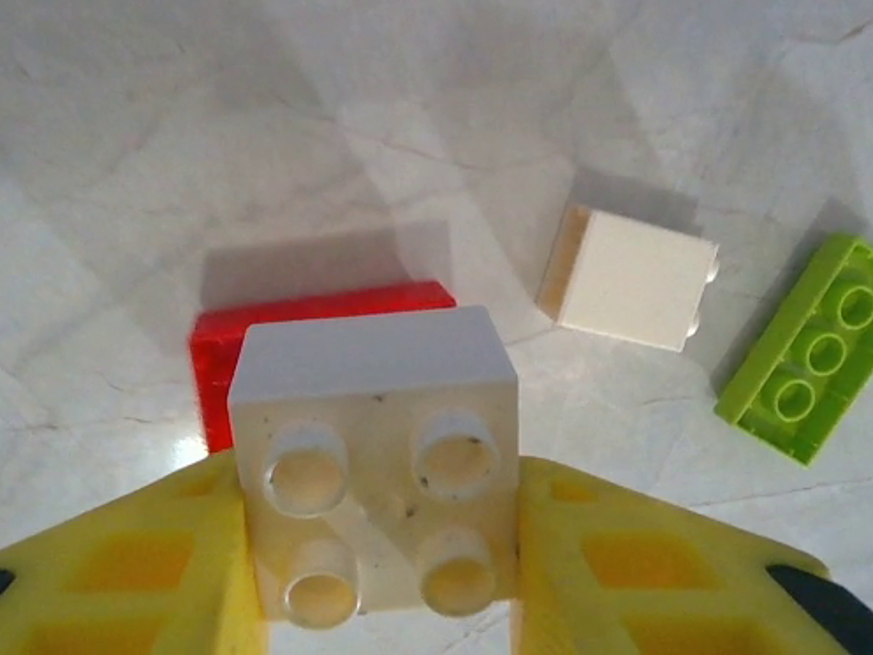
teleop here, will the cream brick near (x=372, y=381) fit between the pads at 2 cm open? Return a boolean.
false
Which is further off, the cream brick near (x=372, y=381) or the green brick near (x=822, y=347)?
the green brick
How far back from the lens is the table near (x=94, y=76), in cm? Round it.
17 cm
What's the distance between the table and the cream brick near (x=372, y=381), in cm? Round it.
12 cm
